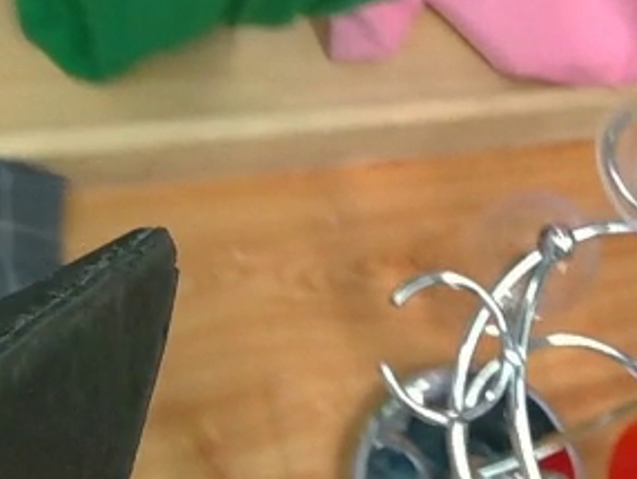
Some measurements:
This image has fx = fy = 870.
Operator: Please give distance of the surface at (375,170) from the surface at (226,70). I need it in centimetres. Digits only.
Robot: 11.8
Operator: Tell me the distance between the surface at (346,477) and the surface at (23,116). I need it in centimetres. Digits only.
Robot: 28.1
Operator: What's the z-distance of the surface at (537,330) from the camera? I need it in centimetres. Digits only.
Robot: 56.7
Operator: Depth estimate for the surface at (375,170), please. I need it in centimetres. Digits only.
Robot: 58.1
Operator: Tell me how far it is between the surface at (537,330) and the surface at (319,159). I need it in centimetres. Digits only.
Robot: 18.1
